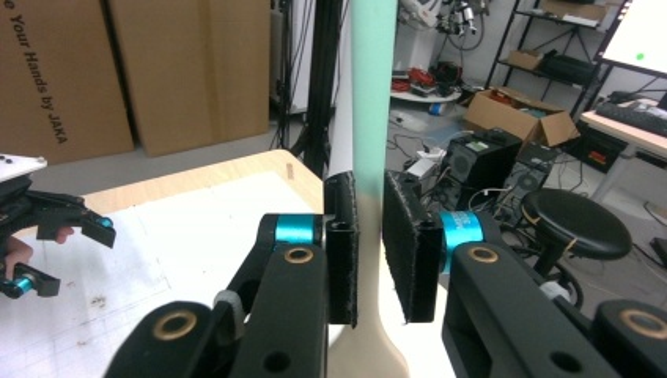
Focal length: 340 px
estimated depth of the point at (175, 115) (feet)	6
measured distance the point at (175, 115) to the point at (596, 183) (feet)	9
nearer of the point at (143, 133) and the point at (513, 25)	point at (143, 133)
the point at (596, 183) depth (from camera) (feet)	7
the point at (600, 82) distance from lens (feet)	8
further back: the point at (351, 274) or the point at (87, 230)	point at (87, 230)
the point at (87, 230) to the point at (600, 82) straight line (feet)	10
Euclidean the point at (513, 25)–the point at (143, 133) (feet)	10
